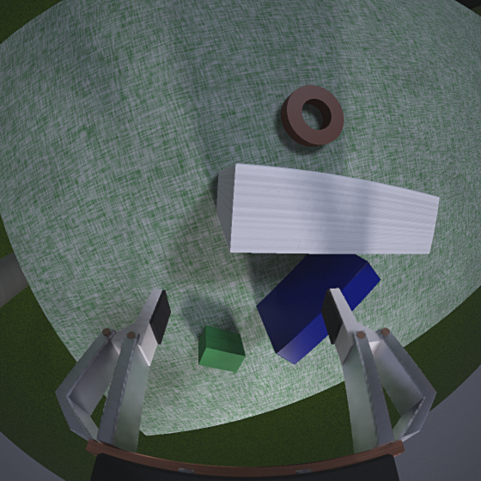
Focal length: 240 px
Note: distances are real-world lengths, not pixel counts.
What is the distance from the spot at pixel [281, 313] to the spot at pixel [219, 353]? 76 mm
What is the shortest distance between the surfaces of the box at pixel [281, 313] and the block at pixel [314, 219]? 21 mm
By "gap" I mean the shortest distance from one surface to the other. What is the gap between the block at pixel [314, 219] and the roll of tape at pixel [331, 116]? 34 mm
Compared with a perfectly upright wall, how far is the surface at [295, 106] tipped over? 90 deg
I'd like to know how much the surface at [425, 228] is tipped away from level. 0 deg
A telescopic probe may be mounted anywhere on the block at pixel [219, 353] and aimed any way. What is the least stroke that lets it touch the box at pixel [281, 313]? 40 mm
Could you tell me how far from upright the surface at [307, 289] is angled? 0 deg
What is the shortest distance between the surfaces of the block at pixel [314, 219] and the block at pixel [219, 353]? 129 mm
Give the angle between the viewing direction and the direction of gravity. 17 deg
